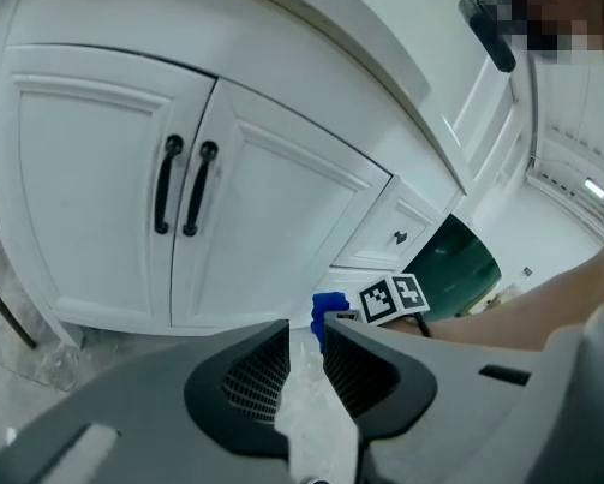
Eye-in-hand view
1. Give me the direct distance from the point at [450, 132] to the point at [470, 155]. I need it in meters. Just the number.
1.334
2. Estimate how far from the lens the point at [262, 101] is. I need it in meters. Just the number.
0.161
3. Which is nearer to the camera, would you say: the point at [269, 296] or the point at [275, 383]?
point at [275, 383]
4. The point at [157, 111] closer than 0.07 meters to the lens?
No
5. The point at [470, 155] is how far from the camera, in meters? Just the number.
0.991
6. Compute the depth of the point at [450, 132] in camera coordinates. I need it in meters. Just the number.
0.247
